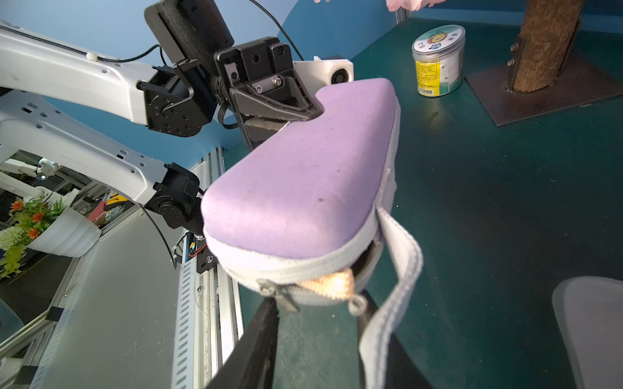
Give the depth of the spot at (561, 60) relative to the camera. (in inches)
12.6in
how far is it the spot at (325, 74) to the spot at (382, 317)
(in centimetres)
22.3cm
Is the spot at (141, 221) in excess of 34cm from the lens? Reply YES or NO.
YES
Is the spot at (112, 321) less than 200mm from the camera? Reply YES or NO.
NO
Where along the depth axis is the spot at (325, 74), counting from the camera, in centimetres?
23.5cm
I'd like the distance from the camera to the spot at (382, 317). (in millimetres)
67mm
